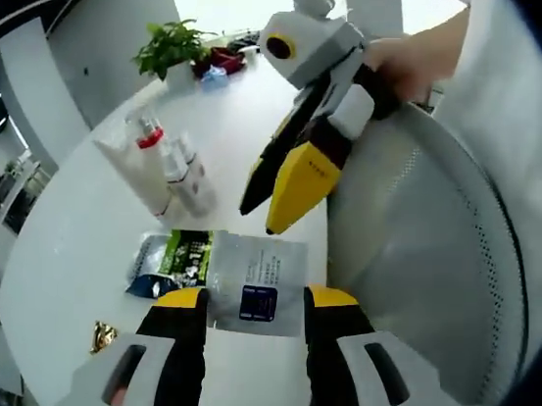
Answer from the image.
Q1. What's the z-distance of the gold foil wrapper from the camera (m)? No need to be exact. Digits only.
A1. 0.21

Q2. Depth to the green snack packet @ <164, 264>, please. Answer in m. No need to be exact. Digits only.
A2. 0.27

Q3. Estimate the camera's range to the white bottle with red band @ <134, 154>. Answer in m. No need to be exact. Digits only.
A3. 0.23

